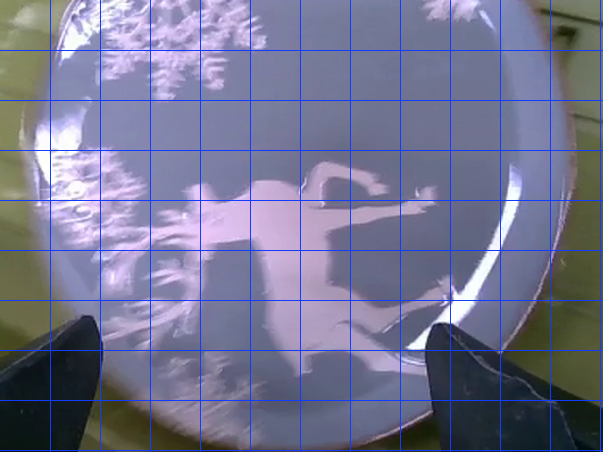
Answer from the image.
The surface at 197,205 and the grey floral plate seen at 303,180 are 4.5 centimeters apart.
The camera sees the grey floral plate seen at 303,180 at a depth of 23.6 centimeters.
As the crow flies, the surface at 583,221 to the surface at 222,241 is 13.1 centimeters.
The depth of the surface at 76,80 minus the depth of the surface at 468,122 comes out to 4.3 centimeters.
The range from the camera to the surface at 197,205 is 24.8 centimeters.
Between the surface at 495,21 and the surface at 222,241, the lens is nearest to the surface at 495,21.
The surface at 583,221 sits 21.3 centimeters from the camera.
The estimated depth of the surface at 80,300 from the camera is 25.9 centimeters.
